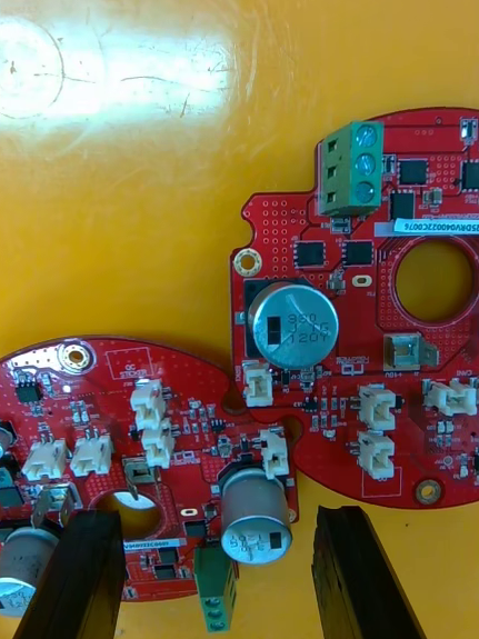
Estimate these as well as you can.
Is the gap between the camera and the point at x=470, y=351 smaller than 0.052 m? Yes or no? No.
Is the gap between the camera and the board near x=132, y=460 smaller than 0.2 m? Yes or no? Yes.
Is the gap between the camera and the point at x=319, y=300 smaller than 0.05 m? Yes or no? No.
